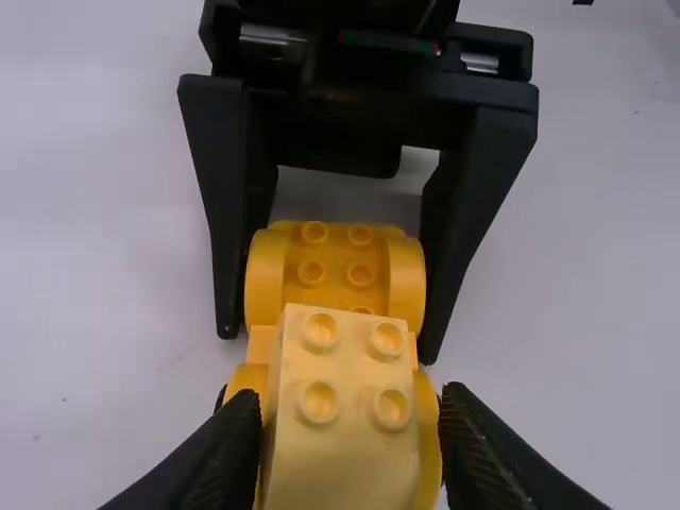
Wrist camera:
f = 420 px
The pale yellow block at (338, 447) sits 87 mm from the camera.
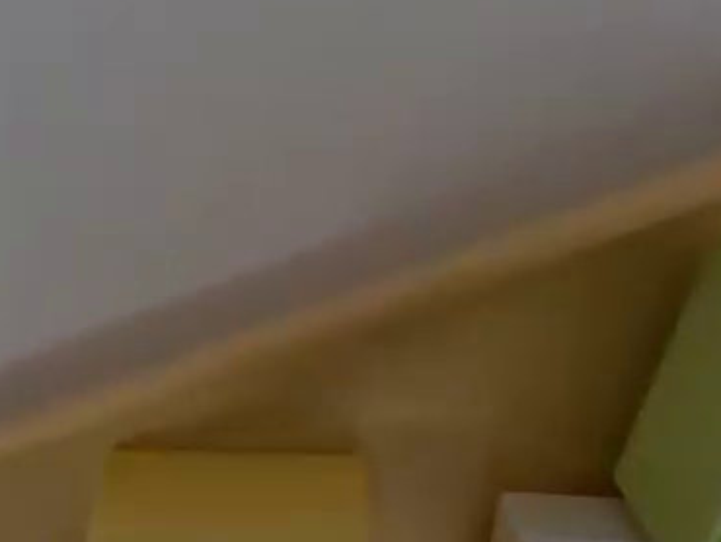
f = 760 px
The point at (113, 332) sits 92 mm from the camera.
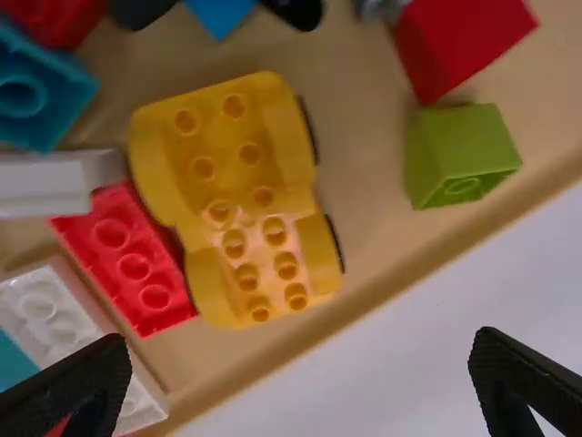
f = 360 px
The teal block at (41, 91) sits 106 mm from the camera.
